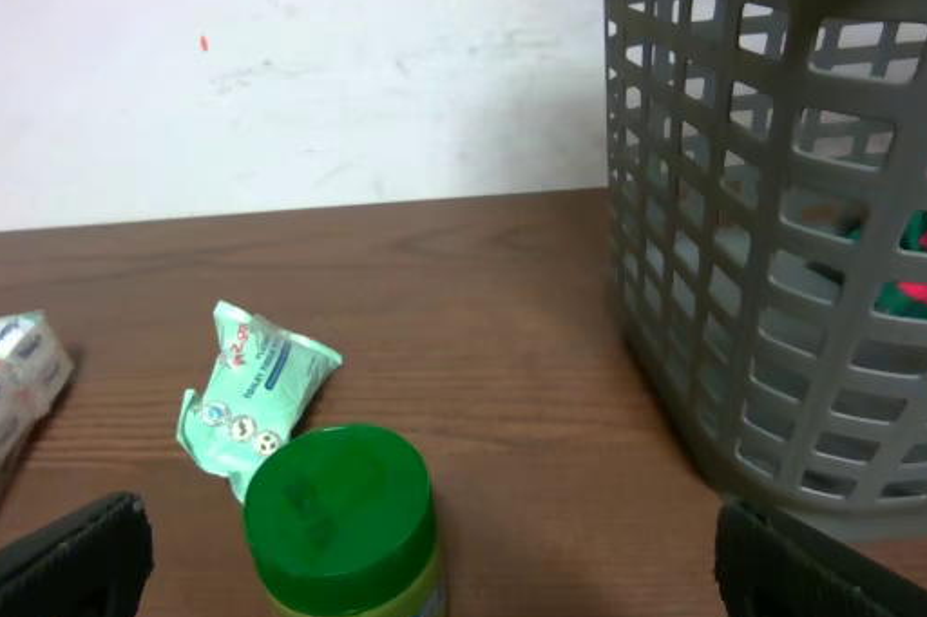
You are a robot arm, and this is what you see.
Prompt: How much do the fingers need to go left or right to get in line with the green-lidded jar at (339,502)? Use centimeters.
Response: 3.0 cm left or so.

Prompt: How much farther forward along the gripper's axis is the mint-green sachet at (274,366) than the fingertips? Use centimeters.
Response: 22.1 cm from the fingertips.

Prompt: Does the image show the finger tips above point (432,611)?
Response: Yes.

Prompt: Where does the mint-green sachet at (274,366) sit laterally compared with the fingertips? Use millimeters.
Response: For the mint-green sachet at (274,366): 88 mm left.

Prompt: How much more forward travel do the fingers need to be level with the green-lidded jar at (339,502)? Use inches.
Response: It's 3.3 in.

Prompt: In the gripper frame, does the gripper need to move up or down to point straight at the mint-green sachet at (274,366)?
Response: Shift down.

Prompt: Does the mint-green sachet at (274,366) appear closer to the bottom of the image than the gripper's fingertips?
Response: No.

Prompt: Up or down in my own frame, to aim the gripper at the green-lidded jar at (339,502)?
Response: Move down.

